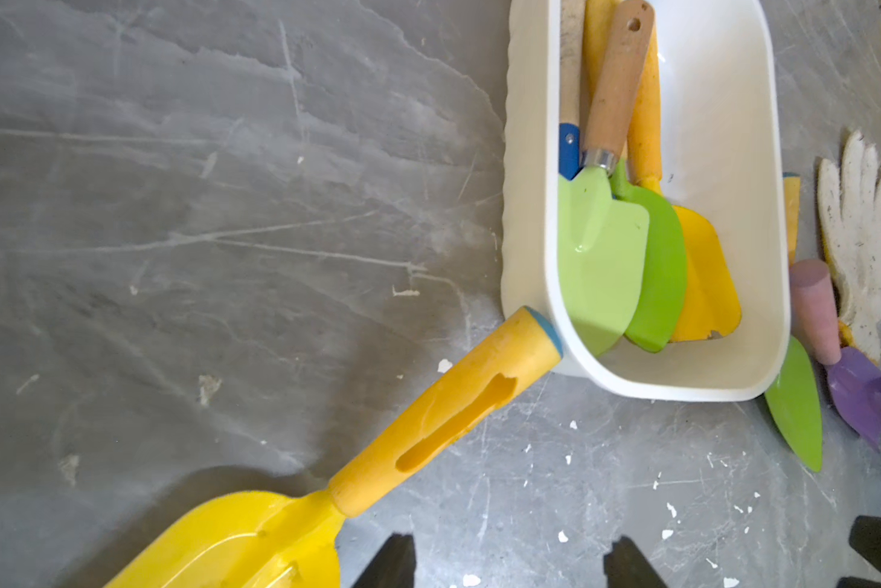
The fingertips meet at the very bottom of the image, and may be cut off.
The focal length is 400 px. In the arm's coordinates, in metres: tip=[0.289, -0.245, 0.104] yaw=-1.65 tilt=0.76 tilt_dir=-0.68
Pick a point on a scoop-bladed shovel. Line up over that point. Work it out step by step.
Scoop-bladed shovel: at (371, 478)
Where the gripper would land: (396, 477)
Gap right in the picture ≈ -0.018 m
Gap up in the picture ≈ 0.006 m
Picture right, in the arm's axes = (cos(yaw), sin(yaw)) = (cos(-1.65), sin(-1.65)) = (-0.079, -0.997)
Picture up, in the arm's axes = (-sin(yaw), cos(yaw)) = (0.997, -0.079)
Move = gap right × picture right + gap up × picture up = -0.018 × (-0.079, -0.997) + 0.006 × (0.997, -0.079) = (0.007, 0.017) m
New position = tip + move = (0.289, -0.245) + (0.007, 0.017) = (0.296, -0.228) m
Distance to move = √(0.007² + 0.017²) = 0.018 m
Lined up to begin with (within 0.02 m)? 0.018 < 0.02, so yes
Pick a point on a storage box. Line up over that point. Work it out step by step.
Storage box: at (726, 104)
Where the gripper would land: (396, 477)
Gap right in the picture ≈ 0.198 m
Gap up in the picture ≈ 0.208 m
Picture right, in the arm's axes = (cos(yaw), sin(yaw)) = (cos(-1.65), sin(-1.65)) = (-0.079, -0.997)
Picture up, in the arm's axes = (-sin(yaw), cos(yaw)) = (0.997, -0.079)
Move = gap right × picture right + gap up × picture up = 0.198 × (-0.079, -0.997) + 0.208 × (0.997, -0.079) = (0.192, -0.214) m
New position = tip + move = (0.289, -0.245) + (0.192, -0.214) = (0.481, -0.459) m
Distance to move = √(0.192² + (-0.214)²) = 0.288 m
Lined up to begin with (within 0.02 m)? 0.288 ≥ 0.02, so no
